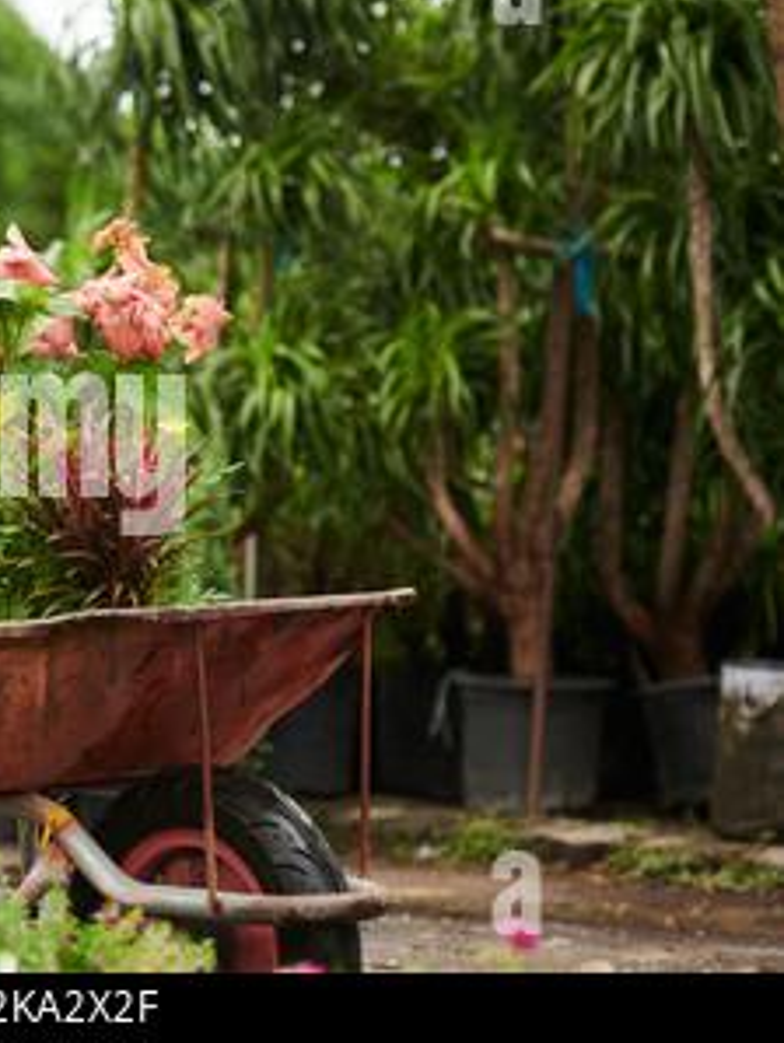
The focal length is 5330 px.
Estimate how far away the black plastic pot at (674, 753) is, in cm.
1294.5
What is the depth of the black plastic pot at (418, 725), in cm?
1393.0
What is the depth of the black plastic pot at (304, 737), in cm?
1375.0
